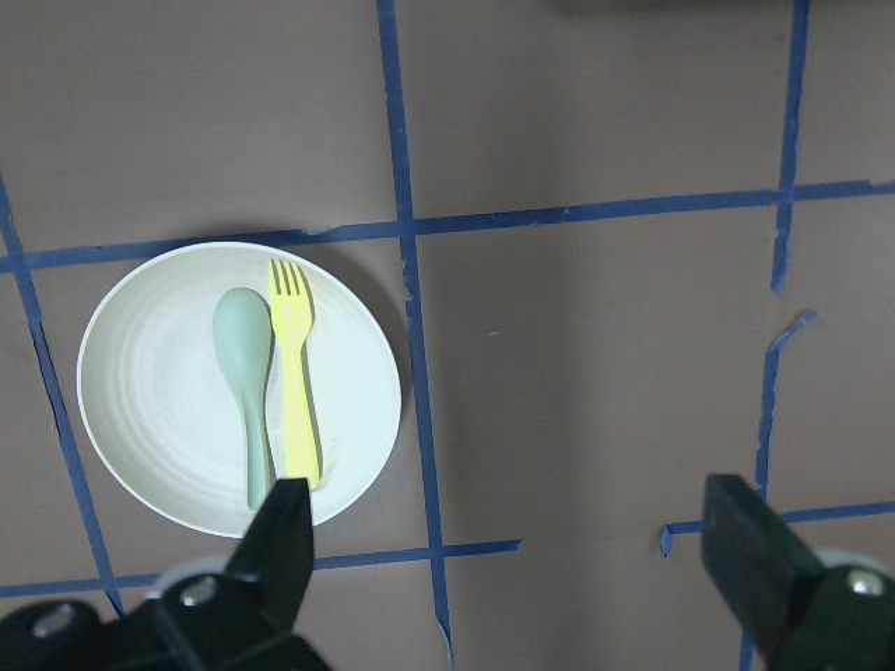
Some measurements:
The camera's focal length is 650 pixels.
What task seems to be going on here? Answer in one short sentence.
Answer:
The gripper seems to be placing utensils on a plate or picking them up from it.
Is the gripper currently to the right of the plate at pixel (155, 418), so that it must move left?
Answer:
yes
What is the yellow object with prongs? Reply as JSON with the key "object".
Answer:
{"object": "fork"}
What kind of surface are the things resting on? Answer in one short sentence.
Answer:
They are on a flat grey-brown surface marked with a grid of blue tape.
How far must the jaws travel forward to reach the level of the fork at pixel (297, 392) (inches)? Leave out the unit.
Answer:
10.1
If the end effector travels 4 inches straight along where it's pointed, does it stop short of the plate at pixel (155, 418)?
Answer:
yes
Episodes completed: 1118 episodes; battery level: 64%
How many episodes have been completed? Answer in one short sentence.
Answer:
1118 episodes have been completed.
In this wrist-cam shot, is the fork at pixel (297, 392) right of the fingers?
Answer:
no
